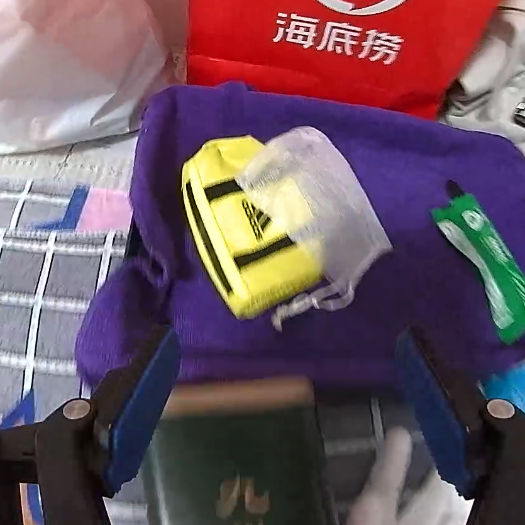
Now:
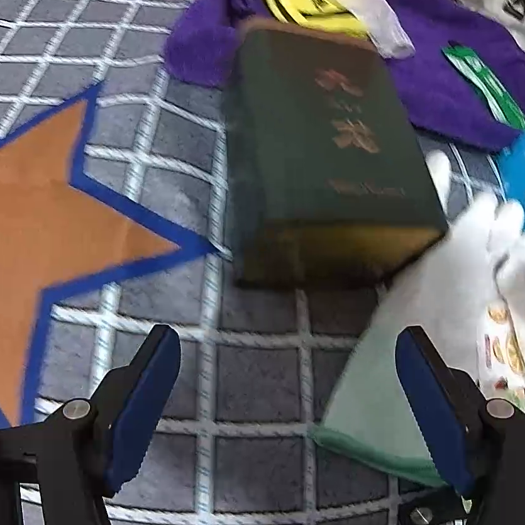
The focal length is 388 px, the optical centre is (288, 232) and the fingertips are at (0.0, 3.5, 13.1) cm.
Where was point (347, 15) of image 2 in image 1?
[291, 247]
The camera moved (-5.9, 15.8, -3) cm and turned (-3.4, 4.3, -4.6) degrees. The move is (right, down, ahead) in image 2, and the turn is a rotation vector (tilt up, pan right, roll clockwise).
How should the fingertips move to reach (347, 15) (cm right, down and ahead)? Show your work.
Same point in image 1: (291, 247)
Lens distortion: too large to triangulate
Depth ≈ 25.8 cm
Right of the camera ≈ 4.5 cm
Down from the camera ≈ -16.5 cm
From the fingertips = (right, down, depth) - fingertips = (4.5, -16.5, 25.8) - (0.0, 3.5, 13.1) = (4.5, -20.0, 12.7) cm
If I closed now, would that point be between the fingertips? no
